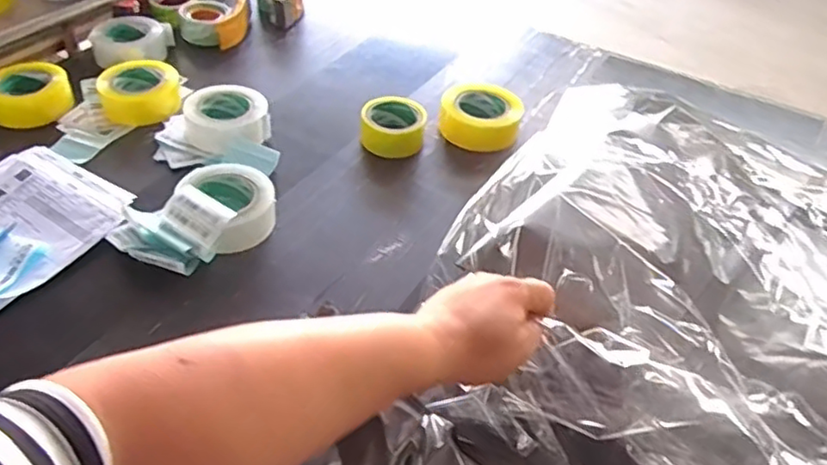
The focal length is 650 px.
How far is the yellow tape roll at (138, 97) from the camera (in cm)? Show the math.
Edges: (97, 94), (182, 94)
Real size ≈ 11.9 cm
Apparent size = 182 - 97 = 85 px
Depth = focal length * real size / apparent size = 650 * 11.9 / 85 = 91.0 cm
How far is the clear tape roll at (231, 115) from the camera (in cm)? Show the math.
Edges: (182, 117), (270, 117)
Real size ≈ 12.3 cm
Apparent size = 270 - 182 = 88 px
Depth = focal length * real size / apparent size = 650 * 12.3 / 88 = 90.9 cm
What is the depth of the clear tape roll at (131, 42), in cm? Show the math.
Edges: (91, 46), (172, 35)
Real size ≈ 12.6 cm
Apparent size = sqrt((172 - 91)^2 + (46 - 35)^2) = 82 px
Depth = focal length * real size / apparent size = 650 * 12.6 / 82 = 99.9 cm
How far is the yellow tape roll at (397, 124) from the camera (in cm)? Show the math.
Edges: (359, 127), (425, 127)
Real size ≈ 9.6 cm
Apparent size = 425 - 359 = 66 px
Depth = focal length * real size / apparent size = 650 * 9.6 / 66 = 94.5 cm
